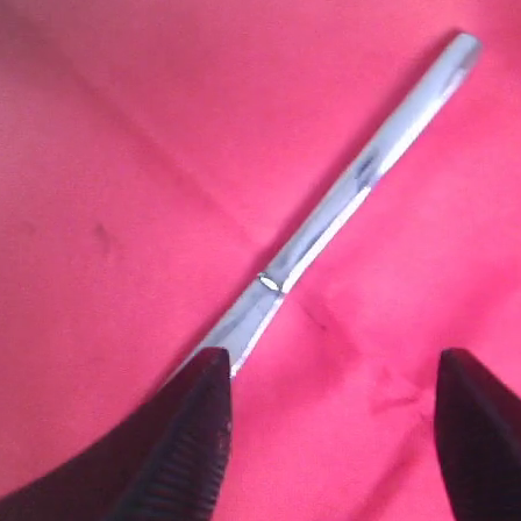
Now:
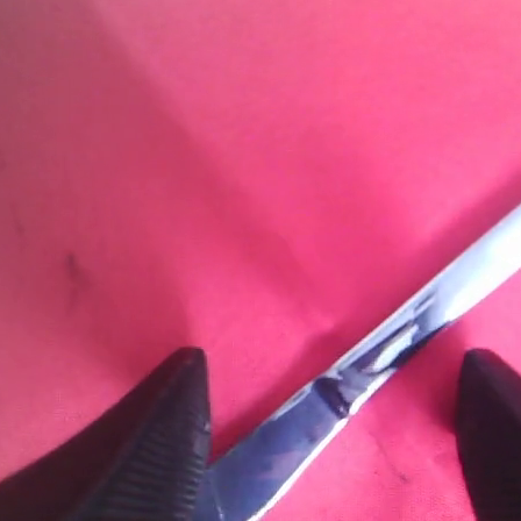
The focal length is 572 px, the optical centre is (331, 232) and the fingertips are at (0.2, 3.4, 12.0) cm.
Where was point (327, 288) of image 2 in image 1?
[259, 217]
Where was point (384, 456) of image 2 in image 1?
[309, 316]
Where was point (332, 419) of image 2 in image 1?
[274, 298]
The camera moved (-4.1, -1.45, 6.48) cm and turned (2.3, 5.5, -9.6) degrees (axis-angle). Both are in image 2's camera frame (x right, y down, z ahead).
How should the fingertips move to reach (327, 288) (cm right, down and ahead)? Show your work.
In image 1: (259, 217)
Lens distortion: small
With the camera's turn undone = (259, 217) rotated by (-2.3, -5.5, 9.6) degrees = (204, 223)
Parallax in x = 204 − 327 = -123 px
Pixels from centre = 204 − 331 = -127 px
Depth = (focal length × move right − pixels from centre × move ahead) / parallax = (572 × (-4.1) − (-127) × 6.48) / (-123) = (-2345.2 − (-822.96)) / (-123) = -1522.24 / (-123) = 12.4 cm
Right of the camera = (x − centre x) × depth / focal length = (327 − 331) × 12.4 / 572 = -0.1 cm
Down from the camera = (y − centre y) × depth / focal length = (288 − 232) × 12.4 / 572 = 1.2 cm
From the fingertips = (right, down, depth) − fingertips = (-0.1, 1.2, 12.4) − (0.2, 3.4, 12.0) = (-0.3, -2.2, 0.4) cm
Between the fingers? no
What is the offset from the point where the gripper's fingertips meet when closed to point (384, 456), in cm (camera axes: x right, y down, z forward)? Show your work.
In image 1: (309, 316)
Lens distortion: small
With the camera's turn undone = (309, 316) rotated by (-2.3, -5.5, 9.6) degrees = (238, 331)
Parallax in x = 238 − 384 = -146 px
Pixels from centre = 238 − 331 = -93 px
Depth = (focal length × move right − pixels from centre × move ahead) / parallax = (572 × (-4.1) − (-93) × 6.48) / (-146) = (-2345.2 − (-602.64)) / (-146) = -1742.56 / (-146) = 11.9 cm
Right of the camera = (x − centre x) × depth / focal length = (384 − 331) × 11.9 / 572 = 1.1 cm
Down from the camera = (y − centre y) × depth / focal length = (456 − 232) × 11.9 / 572 = 4.7 cm
From the fingertips = (right, down, depth) − fingertips = (1.1, 4.7, 11.9) − (0.2, 3.4, 12.0) = (0.9, 1.3, -0.1) cm
Between the fingers? maybe
